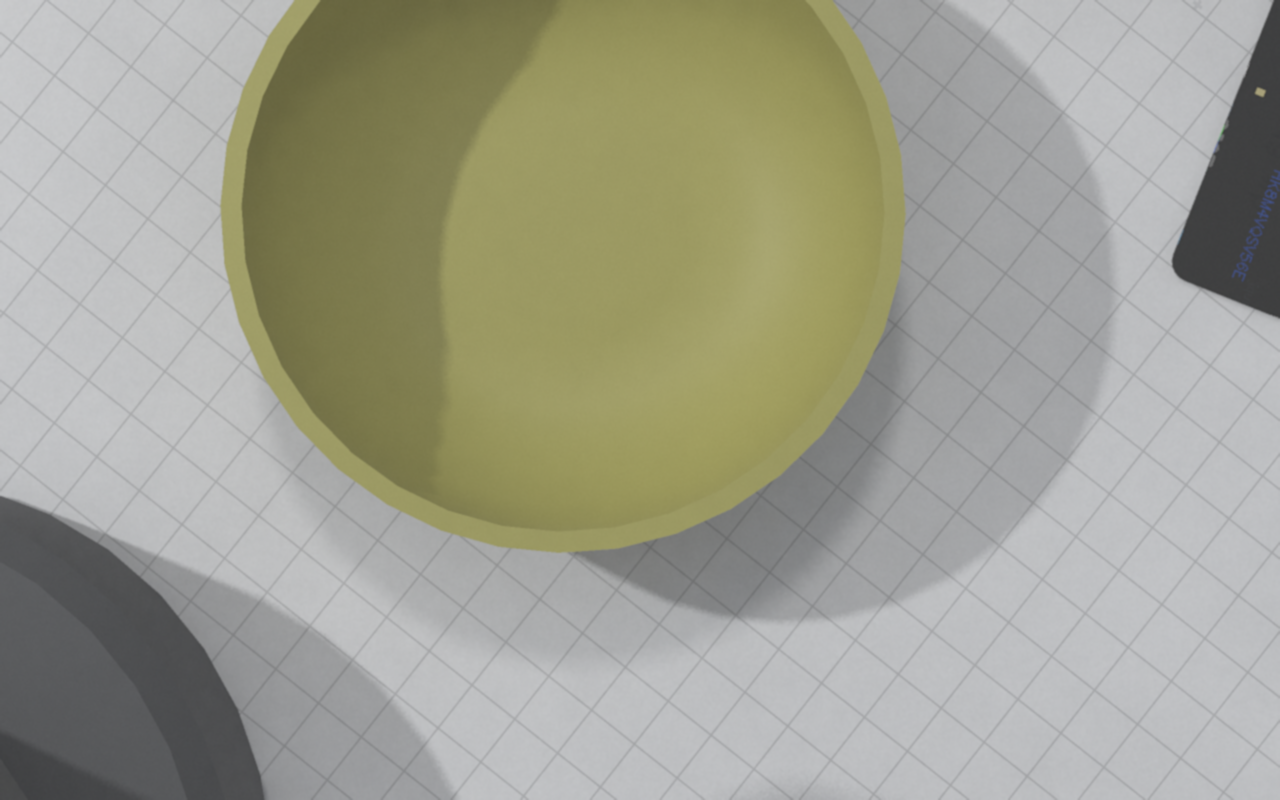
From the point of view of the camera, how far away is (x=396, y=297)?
33.0 cm

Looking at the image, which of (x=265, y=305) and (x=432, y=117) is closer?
(x=265, y=305)

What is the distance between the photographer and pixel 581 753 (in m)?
0.334

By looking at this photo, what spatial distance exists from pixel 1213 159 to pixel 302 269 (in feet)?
0.458

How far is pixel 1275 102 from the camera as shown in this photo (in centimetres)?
33.5

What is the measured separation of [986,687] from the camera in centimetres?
33.4

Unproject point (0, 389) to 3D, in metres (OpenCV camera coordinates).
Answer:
(-0.098, -0.002, 0.335)

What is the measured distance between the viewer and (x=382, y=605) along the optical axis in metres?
0.334

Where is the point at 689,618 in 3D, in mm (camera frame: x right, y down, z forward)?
(8, 34, 334)

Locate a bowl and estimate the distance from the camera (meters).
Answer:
(562,251), 0.332 meters

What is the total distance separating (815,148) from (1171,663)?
9.6 cm

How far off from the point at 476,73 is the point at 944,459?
93 mm

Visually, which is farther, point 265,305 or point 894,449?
point 894,449

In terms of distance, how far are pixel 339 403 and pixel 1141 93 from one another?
0.132 meters

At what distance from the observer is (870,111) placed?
12.13 inches

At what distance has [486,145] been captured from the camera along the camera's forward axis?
332mm

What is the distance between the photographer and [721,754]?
1.095 feet
